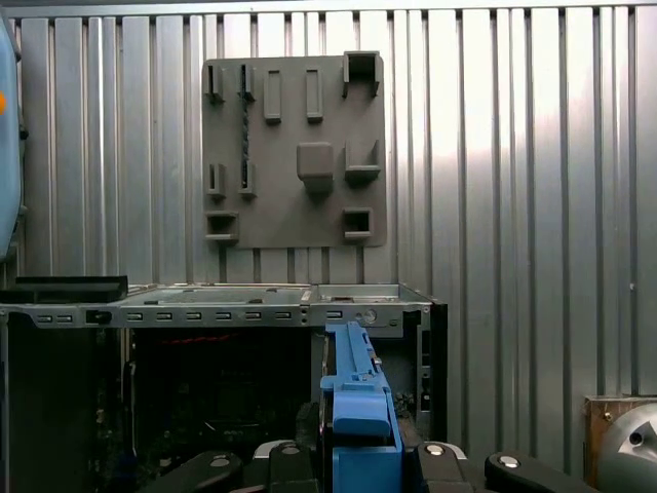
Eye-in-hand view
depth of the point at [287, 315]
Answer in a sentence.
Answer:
Seen from the camera, the point at [287, 315] lies at a depth of 0.300 m.
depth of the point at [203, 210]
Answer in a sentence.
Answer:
Seen from the camera, the point at [203, 210] lies at a depth of 0.460 m.
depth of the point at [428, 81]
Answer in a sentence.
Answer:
Seen from the camera, the point at [428, 81] lies at a depth of 0.468 m.
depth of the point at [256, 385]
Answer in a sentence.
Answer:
Seen from the camera, the point at [256, 385] lies at a depth of 0.451 m.
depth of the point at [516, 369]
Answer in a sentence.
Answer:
Seen from the camera, the point at [516, 369] lies at a depth of 0.466 m.
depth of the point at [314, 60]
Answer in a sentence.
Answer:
Seen from the camera, the point at [314, 60] lies at a depth of 0.457 m.
